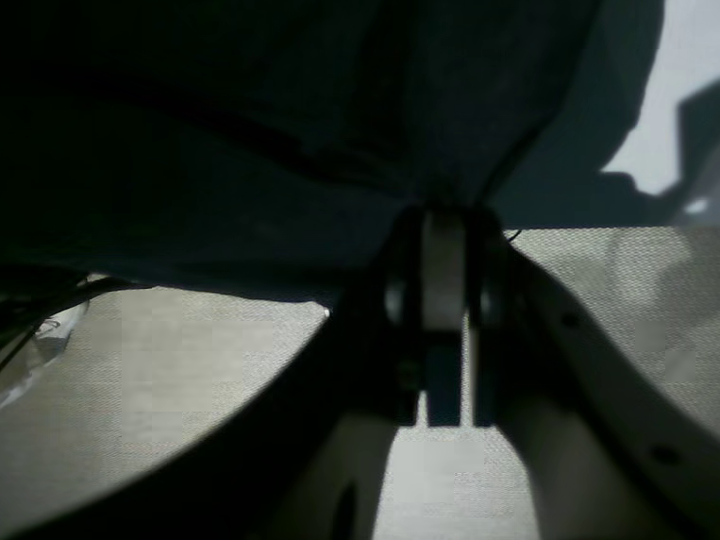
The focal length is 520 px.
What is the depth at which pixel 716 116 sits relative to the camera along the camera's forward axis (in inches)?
6.38

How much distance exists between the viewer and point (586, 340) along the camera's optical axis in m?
0.072

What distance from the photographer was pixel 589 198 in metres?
0.174

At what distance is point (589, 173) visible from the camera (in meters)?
0.171

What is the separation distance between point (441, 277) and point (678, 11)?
0.136m

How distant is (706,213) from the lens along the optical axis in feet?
0.569

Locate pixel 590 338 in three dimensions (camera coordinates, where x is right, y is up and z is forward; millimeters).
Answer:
(34, -10, 73)

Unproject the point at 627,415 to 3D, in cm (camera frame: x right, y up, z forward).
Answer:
(3.2, -1.8, 5.8)

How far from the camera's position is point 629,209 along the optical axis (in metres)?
0.176

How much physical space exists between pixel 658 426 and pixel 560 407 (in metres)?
0.014

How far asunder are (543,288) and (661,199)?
0.407 ft

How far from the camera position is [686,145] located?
167 mm

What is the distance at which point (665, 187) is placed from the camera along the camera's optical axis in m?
0.173

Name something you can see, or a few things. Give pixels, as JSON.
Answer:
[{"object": "cloth", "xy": [227, 70]}]
